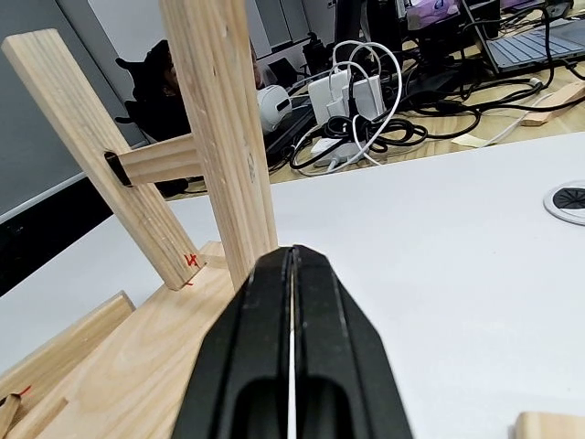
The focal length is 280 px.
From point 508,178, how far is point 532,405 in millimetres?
201

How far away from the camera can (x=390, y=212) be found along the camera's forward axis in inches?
10.61

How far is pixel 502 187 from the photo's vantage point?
9.58 inches

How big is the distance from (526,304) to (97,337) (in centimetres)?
31.4

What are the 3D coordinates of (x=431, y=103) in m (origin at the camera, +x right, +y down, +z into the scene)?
(0.237, -0.224, 0.474)

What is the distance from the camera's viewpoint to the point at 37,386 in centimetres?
21.4

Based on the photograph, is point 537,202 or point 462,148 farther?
point 462,148

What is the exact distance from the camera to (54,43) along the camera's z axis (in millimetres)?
199

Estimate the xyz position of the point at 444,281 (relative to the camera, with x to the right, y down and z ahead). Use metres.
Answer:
(0.103, 0.031, 0.188)

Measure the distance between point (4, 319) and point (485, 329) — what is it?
55.8 centimetres

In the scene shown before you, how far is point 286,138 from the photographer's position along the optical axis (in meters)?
0.587

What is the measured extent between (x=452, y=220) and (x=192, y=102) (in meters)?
0.212

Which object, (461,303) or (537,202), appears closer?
(461,303)

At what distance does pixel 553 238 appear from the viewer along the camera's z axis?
0.185 m

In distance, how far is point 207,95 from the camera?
125 mm

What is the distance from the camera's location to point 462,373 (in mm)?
140

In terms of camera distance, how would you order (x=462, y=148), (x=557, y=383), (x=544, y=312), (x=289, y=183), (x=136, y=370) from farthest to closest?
(x=289, y=183), (x=462, y=148), (x=136, y=370), (x=544, y=312), (x=557, y=383)

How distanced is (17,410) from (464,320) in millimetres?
323

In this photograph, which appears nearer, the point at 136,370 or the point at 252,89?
the point at 252,89

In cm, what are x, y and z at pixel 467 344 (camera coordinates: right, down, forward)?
(9.5, 5.9, 15.0)

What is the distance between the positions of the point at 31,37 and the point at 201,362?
26.4 centimetres

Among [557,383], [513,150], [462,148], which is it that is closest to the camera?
[557,383]

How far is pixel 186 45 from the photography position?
11.8 centimetres
